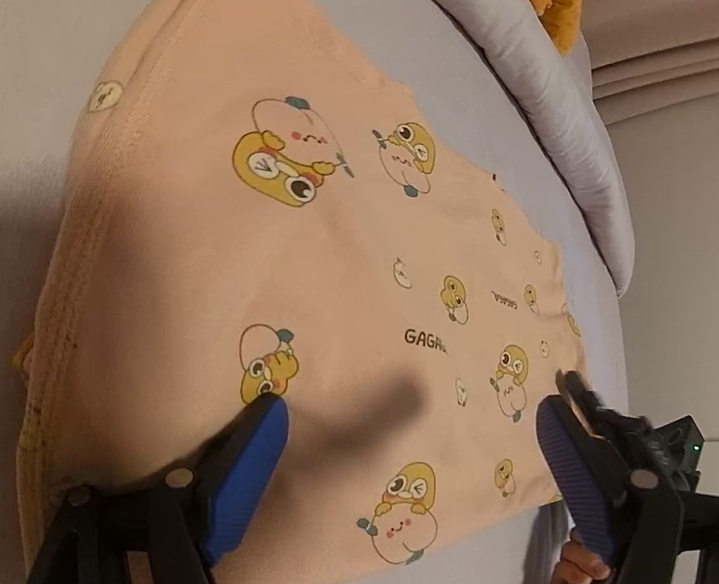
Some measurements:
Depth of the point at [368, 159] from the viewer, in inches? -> 6.6 in.
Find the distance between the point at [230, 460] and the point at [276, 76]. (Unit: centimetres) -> 13.0 cm.
